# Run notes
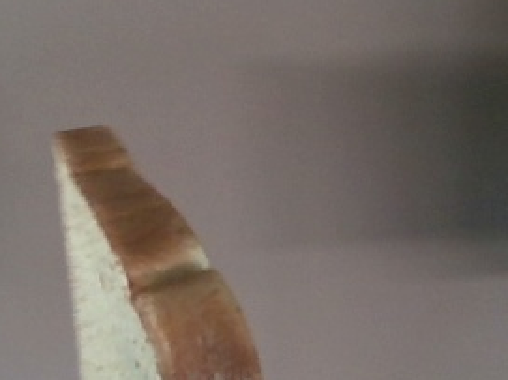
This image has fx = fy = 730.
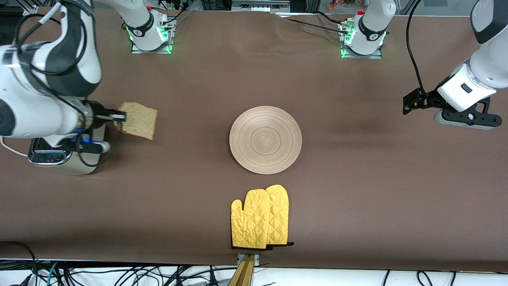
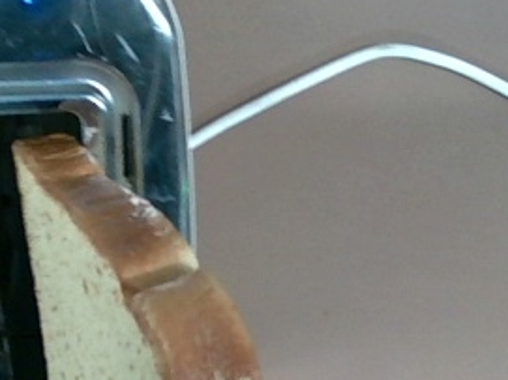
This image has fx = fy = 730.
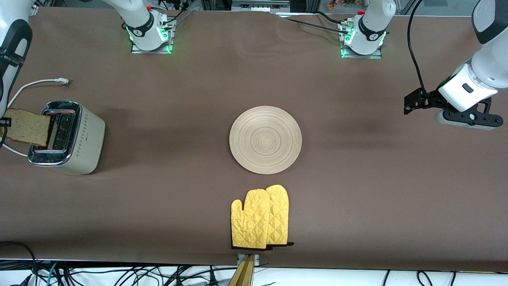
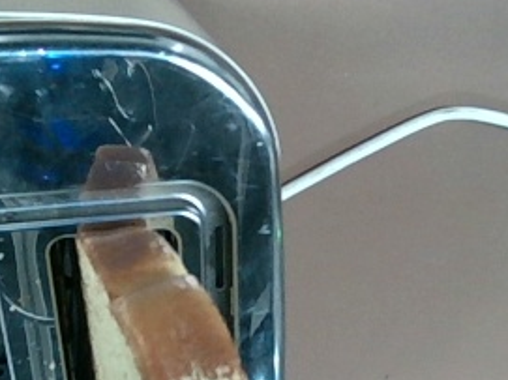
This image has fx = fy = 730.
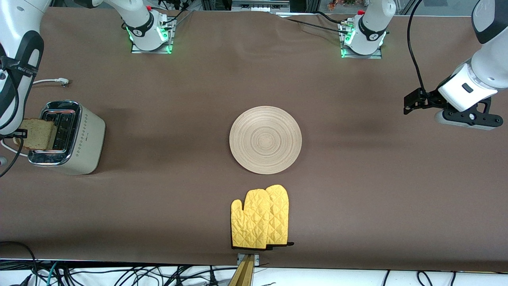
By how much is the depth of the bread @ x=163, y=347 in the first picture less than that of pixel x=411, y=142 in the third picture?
0.330 m.
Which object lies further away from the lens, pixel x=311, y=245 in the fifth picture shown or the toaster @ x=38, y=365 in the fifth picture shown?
Pixel x=311, y=245 in the fifth picture shown.
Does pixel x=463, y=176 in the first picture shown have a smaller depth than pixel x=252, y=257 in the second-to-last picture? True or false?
False.
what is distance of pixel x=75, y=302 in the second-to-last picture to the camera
0.212 m.
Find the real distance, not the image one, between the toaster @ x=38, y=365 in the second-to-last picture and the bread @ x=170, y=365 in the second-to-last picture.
0.096 m.
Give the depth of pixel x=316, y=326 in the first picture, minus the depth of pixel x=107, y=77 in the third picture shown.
0.303 m.
